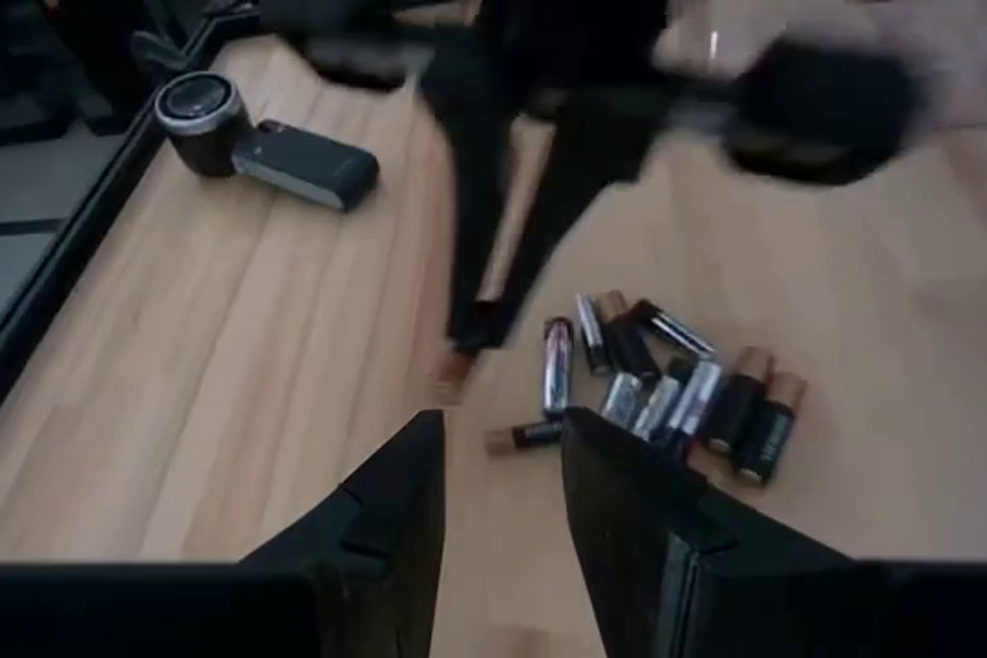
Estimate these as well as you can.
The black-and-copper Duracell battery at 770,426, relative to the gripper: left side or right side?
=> With the gripper as reference, the black-and-copper Duracell battery at 770,426 sits to the right.
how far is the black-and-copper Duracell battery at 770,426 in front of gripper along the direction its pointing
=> The gripper's remaining advance to be level with the black-and-copper Duracell battery at 770,426 is 10.7 centimetres.
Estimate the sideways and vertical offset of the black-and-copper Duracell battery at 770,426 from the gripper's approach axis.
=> The sideways and vertical offset from the gripper's axis to the black-and-copper Duracell battery at 770,426 is 11.8 centimetres to the right and 5.7 centimetres down.
